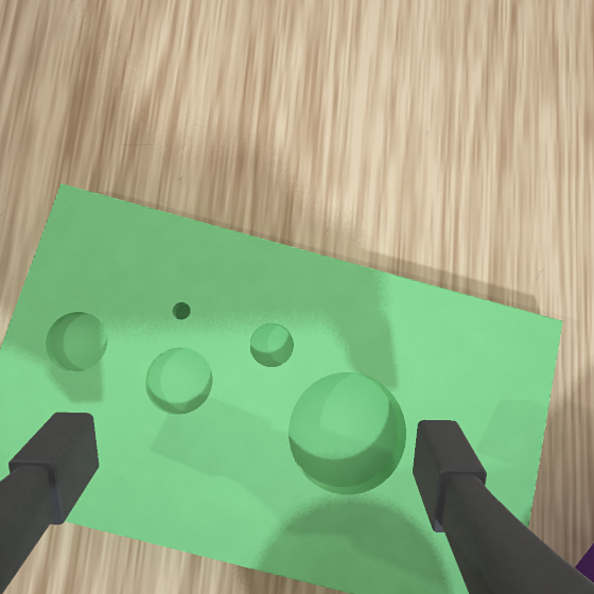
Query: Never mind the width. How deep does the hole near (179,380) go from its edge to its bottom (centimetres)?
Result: 0.4 cm
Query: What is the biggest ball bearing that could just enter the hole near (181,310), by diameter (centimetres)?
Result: 0.6 cm
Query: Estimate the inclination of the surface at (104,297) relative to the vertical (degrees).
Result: 90 deg
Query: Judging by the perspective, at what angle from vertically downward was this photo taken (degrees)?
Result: 10 deg
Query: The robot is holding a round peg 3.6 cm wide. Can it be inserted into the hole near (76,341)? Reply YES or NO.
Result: NO
